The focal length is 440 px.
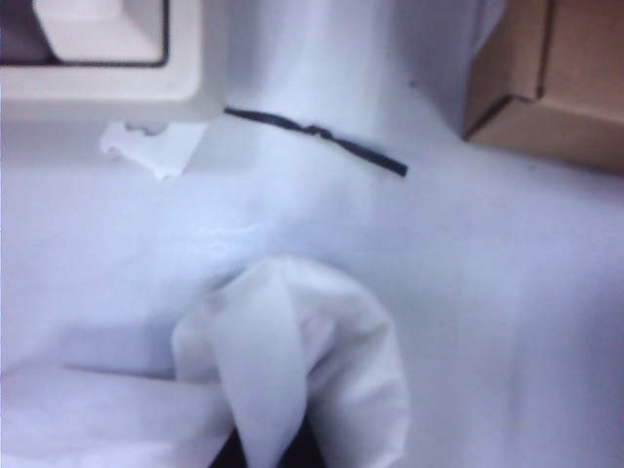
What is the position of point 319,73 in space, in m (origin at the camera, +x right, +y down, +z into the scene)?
(0.000, -0.040, 0.111)

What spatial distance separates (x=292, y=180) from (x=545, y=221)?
0.203ft

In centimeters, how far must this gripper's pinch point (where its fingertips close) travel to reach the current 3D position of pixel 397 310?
3.5

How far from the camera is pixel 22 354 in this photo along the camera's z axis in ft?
0.35

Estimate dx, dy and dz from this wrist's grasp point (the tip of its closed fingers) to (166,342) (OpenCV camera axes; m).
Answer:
(-0.025, -0.013, 0.004)

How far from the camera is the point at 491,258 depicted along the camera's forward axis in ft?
0.35

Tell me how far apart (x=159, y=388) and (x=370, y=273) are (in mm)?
53

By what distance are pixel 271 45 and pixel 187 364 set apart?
7.8 centimetres

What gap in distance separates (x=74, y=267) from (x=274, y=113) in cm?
6.2

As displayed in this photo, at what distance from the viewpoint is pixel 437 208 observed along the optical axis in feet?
0.35

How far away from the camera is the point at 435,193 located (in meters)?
0.11

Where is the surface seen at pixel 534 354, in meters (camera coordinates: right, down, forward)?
(0.051, 0.029, 0.105)

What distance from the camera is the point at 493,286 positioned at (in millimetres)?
107

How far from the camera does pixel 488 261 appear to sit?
10.7 centimetres

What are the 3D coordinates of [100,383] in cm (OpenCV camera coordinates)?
(-4.6, 3.2, 9.4)

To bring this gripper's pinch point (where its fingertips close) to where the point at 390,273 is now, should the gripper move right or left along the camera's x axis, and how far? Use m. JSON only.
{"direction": "right", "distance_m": 0.027}

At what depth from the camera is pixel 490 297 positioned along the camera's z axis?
0.11 meters

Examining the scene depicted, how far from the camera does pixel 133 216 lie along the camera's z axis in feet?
0.36

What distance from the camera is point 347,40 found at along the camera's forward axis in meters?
0.11

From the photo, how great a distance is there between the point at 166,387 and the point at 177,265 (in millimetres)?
29
